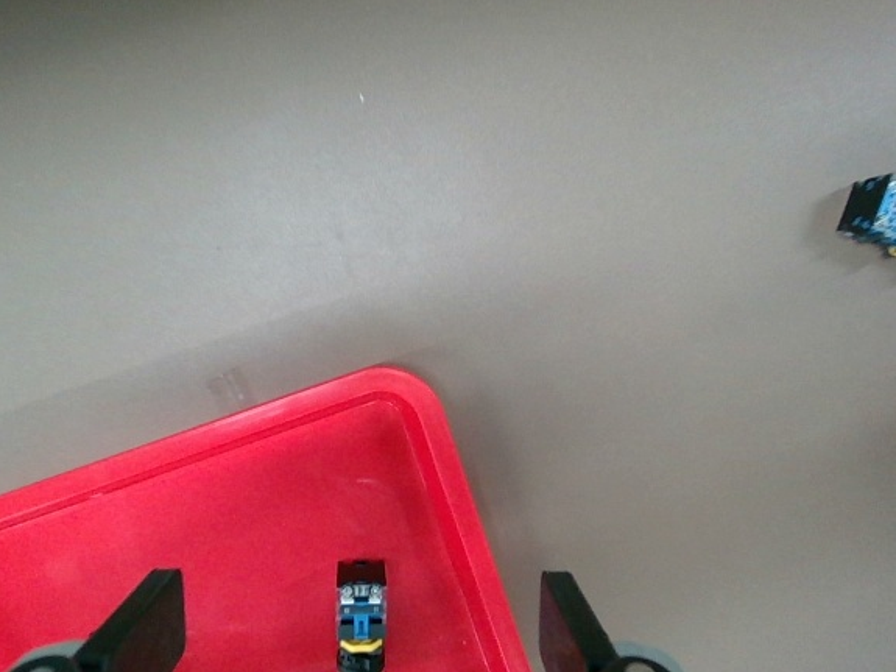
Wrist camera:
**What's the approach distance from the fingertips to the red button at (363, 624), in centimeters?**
17.4 centimeters

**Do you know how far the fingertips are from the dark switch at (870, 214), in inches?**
15.0 inches

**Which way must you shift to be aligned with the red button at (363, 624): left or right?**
Left

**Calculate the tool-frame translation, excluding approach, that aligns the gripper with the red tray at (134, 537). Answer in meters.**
Left by 0.151 meters, down by 0.064 meters

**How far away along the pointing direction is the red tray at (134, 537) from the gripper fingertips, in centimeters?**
19.2 centimeters

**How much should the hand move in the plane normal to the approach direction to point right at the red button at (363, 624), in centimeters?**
Left by 1.2 centimeters, down by 10.8 centimeters

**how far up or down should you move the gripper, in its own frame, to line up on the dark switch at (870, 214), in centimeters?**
Up by 13.0 centimeters

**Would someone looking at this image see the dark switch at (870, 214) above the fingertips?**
Yes

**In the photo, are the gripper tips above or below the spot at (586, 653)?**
Above

